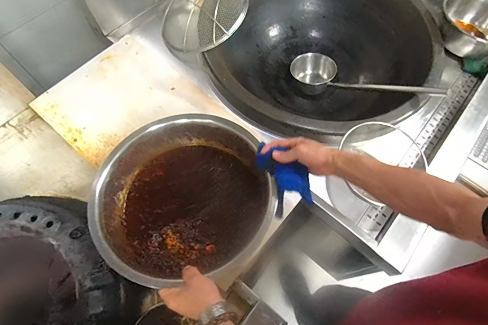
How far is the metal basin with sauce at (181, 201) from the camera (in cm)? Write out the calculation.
Opposite edges: (88, 202), (274, 202)
Physical span ~ 41.3 cm
Span in pixels = 274 - 88 = 186 px
Focal length ~ 310 px
Distance = focal length * physical span / span in pixels = 310 * 41.3 / 186 = 68.8 cm
